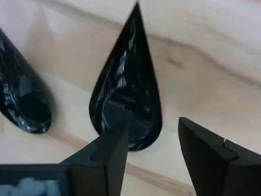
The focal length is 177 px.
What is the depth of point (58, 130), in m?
0.15
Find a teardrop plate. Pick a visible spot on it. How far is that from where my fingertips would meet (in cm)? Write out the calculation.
Where the fingertips would meet: pixel (157, 126), depth ≈ 10.9 cm
Teardrop plate: pixel (127, 93), depth ≈ 10.5 cm
Forward = object depth - fingertip depth = 10.5 - 10.9 = -0.4 cm
Right of the fingertips ≈ -1.9 cm
Down from the fingertips ≈ -2.1 cm
Straight-line distance = sqrt(forward^2 + right^2 + down^2) = sqrt((-0.4)^2 + (-1.9)^2 + (-2.1)^2) = 2.9 cm
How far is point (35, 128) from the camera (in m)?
0.14
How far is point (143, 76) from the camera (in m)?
0.10
